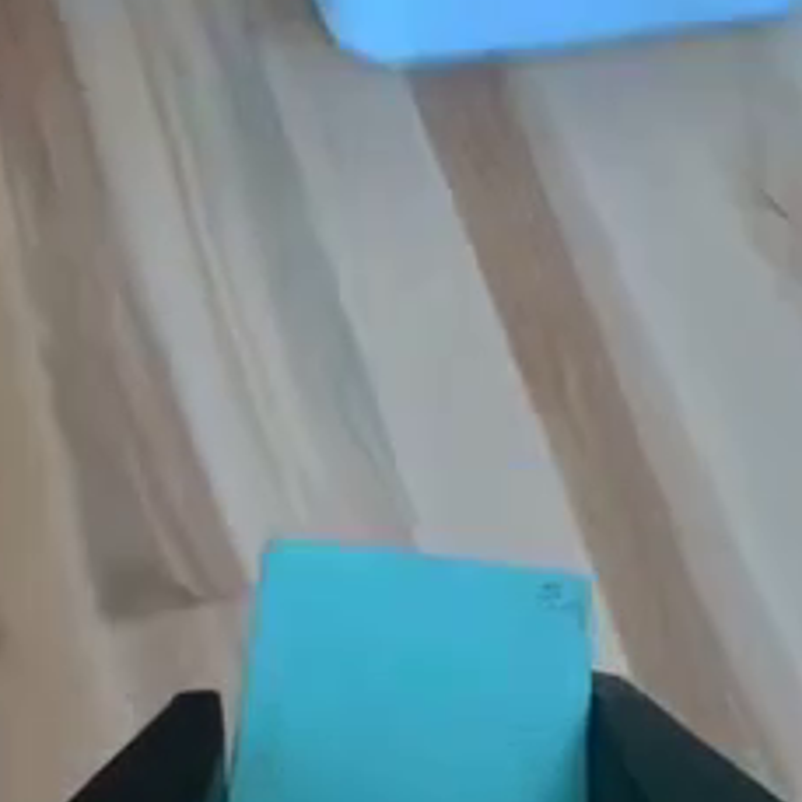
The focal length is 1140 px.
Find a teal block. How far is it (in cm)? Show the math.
Position in the image: (418, 677)
Edges: (244, 721), (582, 757)
Size in the image = sqrt((582 - 244)^2 + (757 - 721)^2) = 340 px
Real size: about 2.7 cm
Depth = focal length * real size / size in the image = 1140 * 2.7 / 340 = 9.1 cm
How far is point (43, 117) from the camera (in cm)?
34.9
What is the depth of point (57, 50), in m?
0.36
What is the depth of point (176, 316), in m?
0.33
